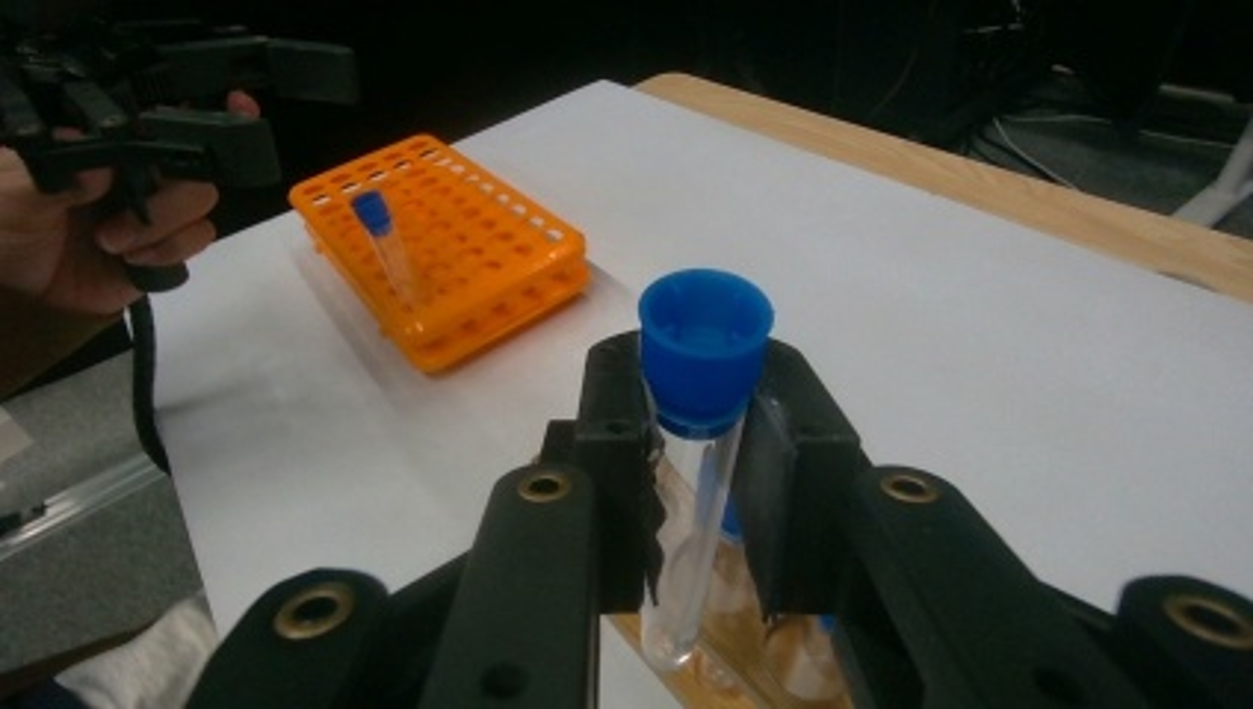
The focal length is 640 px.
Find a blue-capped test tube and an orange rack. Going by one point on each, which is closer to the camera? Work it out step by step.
Blue-capped test tube: pixel (707, 317), depth: about 8.3 cm
Orange rack: pixel (494, 249), depth: about 39.3 cm
Depths: 8.3 < 39.3
Closer: blue-capped test tube
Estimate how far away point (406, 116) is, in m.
1.164
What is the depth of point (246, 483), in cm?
34.4
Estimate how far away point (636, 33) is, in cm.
149.2
